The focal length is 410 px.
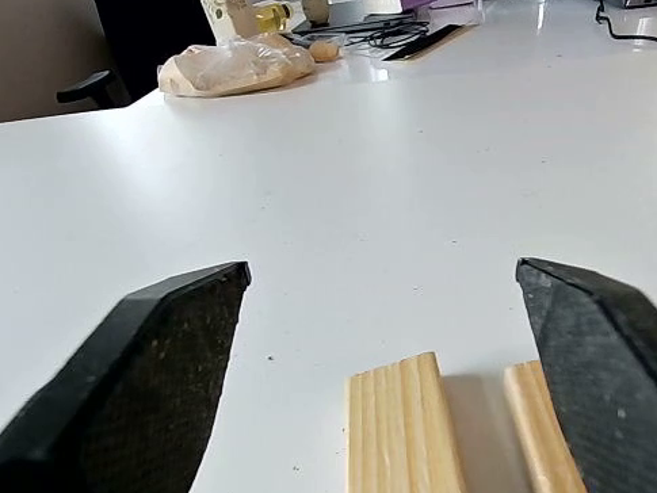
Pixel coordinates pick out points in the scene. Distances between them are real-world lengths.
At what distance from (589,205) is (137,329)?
262mm

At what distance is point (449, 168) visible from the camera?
0.31 m

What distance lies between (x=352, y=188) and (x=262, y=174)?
91mm

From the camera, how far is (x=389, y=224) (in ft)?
0.87

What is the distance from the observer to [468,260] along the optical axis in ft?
0.73

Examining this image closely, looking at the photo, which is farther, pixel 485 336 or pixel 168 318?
pixel 485 336

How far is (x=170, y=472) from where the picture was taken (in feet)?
0.22

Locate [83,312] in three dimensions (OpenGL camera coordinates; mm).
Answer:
(-136, -37, -245)

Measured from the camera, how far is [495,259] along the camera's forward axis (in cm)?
21.9

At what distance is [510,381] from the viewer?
135 mm

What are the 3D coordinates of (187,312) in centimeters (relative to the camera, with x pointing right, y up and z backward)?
(-2.5, -1.2, -7.5)

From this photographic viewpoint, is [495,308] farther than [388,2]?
No

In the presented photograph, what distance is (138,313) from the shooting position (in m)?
0.07

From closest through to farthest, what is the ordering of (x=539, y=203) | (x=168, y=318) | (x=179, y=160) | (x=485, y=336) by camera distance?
(x=168, y=318)
(x=485, y=336)
(x=539, y=203)
(x=179, y=160)

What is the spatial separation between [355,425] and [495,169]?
231 millimetres

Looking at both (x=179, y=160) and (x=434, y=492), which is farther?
(x=179, y=160)

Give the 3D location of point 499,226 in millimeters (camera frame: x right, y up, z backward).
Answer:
(104, 12, -241)

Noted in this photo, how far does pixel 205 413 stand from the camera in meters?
0.08

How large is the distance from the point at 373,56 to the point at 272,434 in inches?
25.69

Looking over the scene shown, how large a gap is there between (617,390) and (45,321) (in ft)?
0.90

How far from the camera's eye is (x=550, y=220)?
0.24 metres

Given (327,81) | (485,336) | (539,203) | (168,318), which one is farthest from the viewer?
(327,81)

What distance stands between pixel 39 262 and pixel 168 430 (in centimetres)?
28.5
